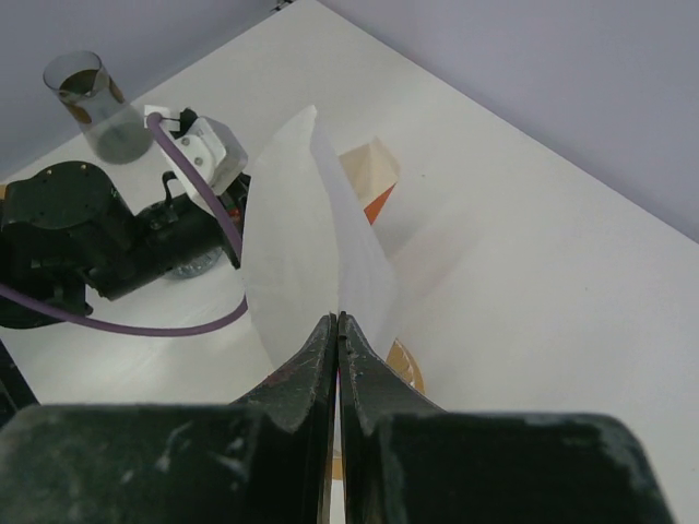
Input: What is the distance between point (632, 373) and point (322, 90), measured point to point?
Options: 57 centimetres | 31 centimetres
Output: 57 centimetres
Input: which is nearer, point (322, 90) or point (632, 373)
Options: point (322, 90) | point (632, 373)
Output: point (632, 373)
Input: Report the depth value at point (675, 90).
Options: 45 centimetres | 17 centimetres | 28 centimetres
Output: 45 centimetres
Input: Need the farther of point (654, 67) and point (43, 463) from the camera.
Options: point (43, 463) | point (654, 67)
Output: point (654, 67)
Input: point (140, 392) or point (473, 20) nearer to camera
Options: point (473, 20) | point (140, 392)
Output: point (140, 392)
